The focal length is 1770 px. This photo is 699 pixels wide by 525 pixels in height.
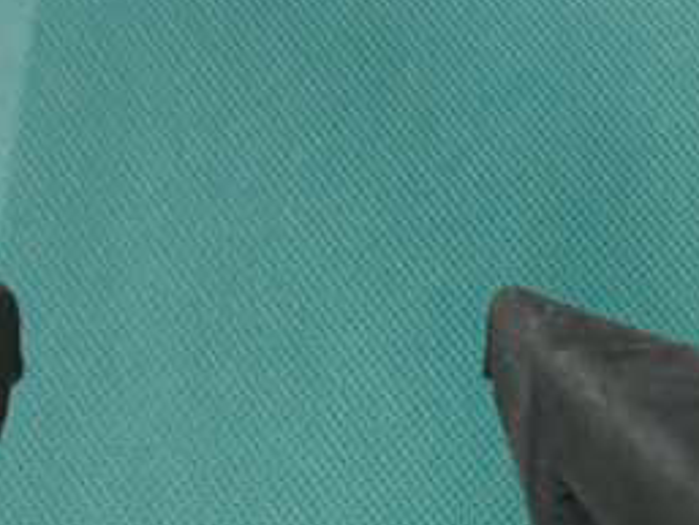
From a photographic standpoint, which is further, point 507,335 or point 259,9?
point 259,9

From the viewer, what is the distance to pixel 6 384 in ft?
0.50

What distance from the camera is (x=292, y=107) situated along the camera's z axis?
0.888ft

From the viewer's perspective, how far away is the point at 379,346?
0.858ft

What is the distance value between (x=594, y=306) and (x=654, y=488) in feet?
0.50

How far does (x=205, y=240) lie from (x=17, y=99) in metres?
0.04

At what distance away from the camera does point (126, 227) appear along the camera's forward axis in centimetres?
26.4

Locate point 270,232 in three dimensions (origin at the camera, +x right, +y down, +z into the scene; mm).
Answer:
(-12, -4, 265)

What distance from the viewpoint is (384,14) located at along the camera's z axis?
0.903ft

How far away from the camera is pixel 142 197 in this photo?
0.27 metres

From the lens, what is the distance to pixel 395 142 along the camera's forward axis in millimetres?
270

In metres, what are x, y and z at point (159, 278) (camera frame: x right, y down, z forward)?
(-0.028, 0.002, 0.262)

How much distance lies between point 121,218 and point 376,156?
0.04m

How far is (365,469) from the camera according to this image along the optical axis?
25.7 cm

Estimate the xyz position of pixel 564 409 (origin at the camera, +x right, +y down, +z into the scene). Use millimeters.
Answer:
(16, 11, 134)

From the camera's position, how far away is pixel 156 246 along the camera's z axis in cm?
26.3

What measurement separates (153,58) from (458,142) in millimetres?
48

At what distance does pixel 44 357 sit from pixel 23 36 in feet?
0.17
